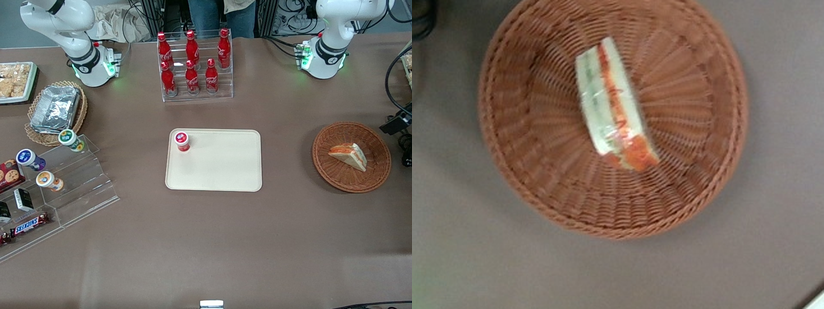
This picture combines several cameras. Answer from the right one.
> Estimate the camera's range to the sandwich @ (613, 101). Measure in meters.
The sandwich @ (613, 101) sits about 0.501m away.
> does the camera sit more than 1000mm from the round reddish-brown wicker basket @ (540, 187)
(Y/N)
N
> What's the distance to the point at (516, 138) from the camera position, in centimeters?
59.9cm, roughly.
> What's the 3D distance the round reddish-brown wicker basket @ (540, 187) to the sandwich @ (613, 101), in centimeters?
I get 16.0cm.
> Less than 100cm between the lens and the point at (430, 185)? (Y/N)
Y
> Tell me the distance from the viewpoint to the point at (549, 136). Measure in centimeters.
The camera is 61.1cm from the point at (549, 136).
